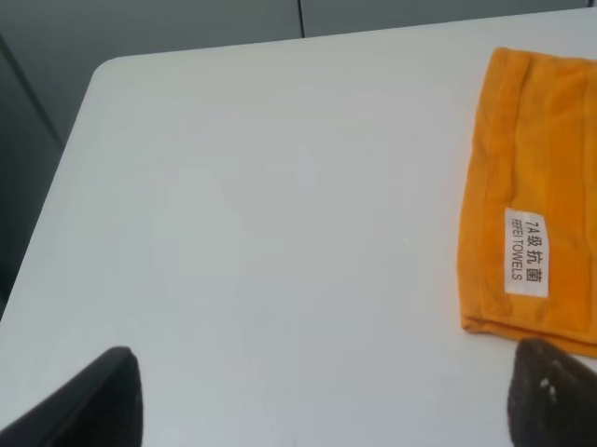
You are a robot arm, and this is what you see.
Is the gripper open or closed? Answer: It is open.
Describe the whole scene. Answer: A smooth white table fills most of the view, and a folded orange cloth with a pale printed label lies on it, partly cut off by the right edge. Two dark, blurry gripper tips stand apart at the bottom corners. Beyond the table's left edge there is a darker grey area.
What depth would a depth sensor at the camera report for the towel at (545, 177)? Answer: 47.4 cm
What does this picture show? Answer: An orange towel with a white label lies at the right side of a plain white tabletop, with two dark gripper tips at the bottom of the view.
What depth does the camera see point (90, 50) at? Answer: 80.3 cm
